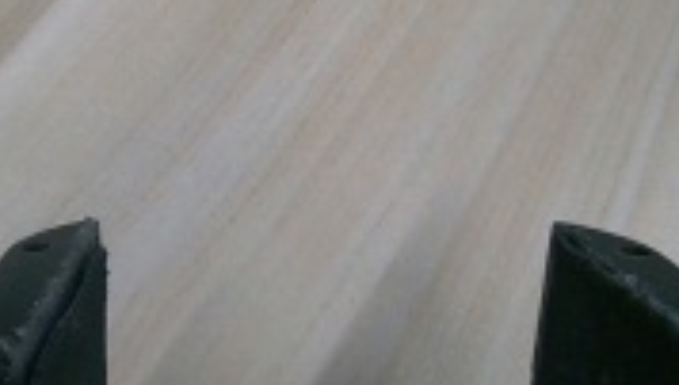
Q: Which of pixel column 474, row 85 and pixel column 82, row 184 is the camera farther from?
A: Pixel column 474, row 85
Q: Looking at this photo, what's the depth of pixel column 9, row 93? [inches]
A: ~5.5 inches
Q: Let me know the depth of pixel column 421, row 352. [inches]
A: ~5.2 inches
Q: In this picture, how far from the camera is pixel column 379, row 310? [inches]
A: ~5.3 inches
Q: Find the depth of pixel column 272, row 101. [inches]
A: ~5.8 inches
